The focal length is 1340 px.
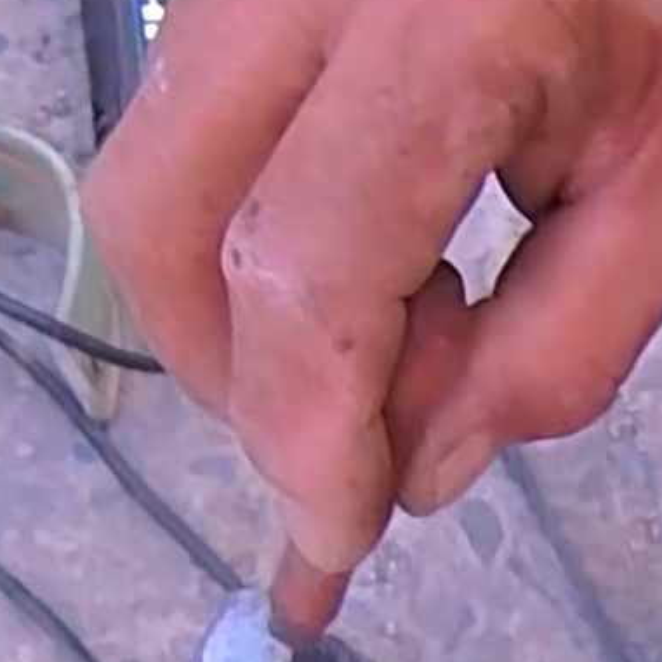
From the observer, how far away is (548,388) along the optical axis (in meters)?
0.20

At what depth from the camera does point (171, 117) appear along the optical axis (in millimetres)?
174

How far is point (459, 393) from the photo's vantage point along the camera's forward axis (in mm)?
194

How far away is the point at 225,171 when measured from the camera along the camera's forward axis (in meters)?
0.17

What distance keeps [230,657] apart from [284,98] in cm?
13.0

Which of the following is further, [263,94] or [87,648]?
[87,648]

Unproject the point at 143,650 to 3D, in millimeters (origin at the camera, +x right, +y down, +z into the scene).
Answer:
(-71, 120, 520)

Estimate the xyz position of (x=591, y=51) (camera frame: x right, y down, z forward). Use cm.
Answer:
(3.4, -3.6, 17.1)

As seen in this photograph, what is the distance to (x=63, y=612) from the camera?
1.719 feet

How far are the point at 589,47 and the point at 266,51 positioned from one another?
0.04 m

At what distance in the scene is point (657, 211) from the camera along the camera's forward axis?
19.2 cm

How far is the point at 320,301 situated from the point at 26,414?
0.43 meters

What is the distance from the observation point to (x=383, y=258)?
0.16m

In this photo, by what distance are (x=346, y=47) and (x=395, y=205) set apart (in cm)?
2.2

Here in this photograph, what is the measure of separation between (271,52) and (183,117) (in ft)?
0.05

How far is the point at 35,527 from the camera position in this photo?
1.775ft

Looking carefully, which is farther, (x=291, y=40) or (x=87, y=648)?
(x=87, y=648)

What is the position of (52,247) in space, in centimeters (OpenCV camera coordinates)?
(-12.9, -3.9, 61.7)

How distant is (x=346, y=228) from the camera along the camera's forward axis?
16.1 centimetres

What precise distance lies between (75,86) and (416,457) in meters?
0.52
